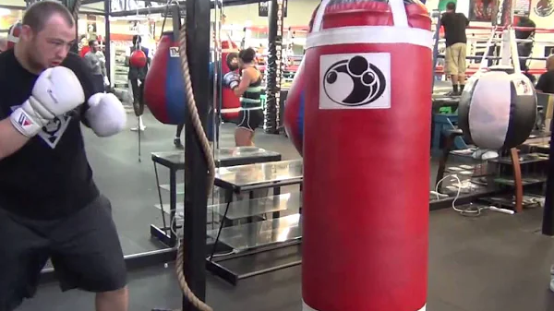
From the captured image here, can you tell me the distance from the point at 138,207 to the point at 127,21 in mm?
12443

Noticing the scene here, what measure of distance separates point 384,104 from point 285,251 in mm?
2807

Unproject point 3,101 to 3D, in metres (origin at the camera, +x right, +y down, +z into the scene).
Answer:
(-0.86, -0.17, 1.83)

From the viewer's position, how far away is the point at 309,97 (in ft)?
4.85

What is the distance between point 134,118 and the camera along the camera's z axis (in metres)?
11.9

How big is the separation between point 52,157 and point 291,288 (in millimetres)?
1877

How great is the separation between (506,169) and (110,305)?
194 inches

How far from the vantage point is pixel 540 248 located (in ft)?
14.0

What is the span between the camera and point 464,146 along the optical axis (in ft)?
25.4

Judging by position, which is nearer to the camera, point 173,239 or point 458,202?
point 173,239

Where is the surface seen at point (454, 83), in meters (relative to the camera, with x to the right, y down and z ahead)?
(2.62, -1.06, 8.49)

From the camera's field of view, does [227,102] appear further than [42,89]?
Yes

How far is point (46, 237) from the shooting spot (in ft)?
6.27

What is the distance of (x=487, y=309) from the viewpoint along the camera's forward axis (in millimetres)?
3177

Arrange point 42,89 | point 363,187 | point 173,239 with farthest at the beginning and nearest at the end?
1. point 173,239
2. point 42,89
3. point 363,187

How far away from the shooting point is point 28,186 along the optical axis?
188cm

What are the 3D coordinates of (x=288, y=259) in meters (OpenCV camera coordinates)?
(0.08, 0.69, 3.87)

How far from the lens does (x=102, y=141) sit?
8.59 meters

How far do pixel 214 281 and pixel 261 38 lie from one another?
584 inches

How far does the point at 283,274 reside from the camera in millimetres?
3615

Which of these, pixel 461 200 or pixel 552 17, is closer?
pixel 461 200

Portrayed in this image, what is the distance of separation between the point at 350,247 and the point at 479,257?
2984mm

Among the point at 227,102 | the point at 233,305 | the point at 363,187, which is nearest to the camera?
the point at 363,187
